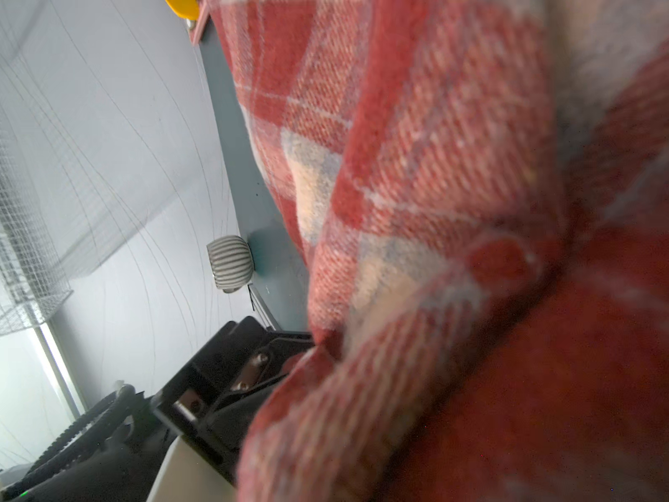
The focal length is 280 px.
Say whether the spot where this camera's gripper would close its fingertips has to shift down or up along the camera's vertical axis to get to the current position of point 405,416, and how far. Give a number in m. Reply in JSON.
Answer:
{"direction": "up", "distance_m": 0.020}

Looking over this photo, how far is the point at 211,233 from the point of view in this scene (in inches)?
27.61

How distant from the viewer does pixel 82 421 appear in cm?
16.9

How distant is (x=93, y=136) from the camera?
0.562m

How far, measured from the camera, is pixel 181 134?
0.623m

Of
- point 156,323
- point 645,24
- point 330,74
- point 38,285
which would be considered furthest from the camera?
point 156,323

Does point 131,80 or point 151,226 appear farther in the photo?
point 151,226

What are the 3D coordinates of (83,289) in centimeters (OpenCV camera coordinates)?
(-53.2, 7.6, 62.0)

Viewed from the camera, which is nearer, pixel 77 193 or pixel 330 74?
pixel 330 74

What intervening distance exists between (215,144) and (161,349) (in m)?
0.489

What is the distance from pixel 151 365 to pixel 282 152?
2.677 ft

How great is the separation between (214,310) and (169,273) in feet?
0.460

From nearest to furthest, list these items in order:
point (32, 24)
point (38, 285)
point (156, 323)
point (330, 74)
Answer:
point (330, 74), point (32, 24), point (38, 285), point (156, 323)

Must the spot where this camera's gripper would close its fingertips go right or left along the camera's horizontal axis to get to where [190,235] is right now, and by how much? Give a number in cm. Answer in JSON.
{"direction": "left", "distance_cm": 34.4}

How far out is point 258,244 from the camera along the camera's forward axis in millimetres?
512

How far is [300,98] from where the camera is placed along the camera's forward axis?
0.086 m

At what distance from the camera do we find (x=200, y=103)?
2.048 feet

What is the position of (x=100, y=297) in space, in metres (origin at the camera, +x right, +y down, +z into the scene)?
(-0.510, 0.093, 0.636)

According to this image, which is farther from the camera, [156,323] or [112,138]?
[156,323]

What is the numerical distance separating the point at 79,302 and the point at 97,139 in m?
0.320

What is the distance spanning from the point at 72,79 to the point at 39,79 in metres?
0.046

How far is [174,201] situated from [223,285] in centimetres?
23.2

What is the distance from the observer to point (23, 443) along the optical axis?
636mm

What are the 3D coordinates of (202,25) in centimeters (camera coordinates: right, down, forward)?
(-20.4, -32.8, 44.2)

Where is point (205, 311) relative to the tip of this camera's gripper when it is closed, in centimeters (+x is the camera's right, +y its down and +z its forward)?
(-33.8, 9.6, 65.0)

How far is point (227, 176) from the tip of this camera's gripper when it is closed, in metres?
0.617

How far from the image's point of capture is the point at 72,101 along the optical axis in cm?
53.8
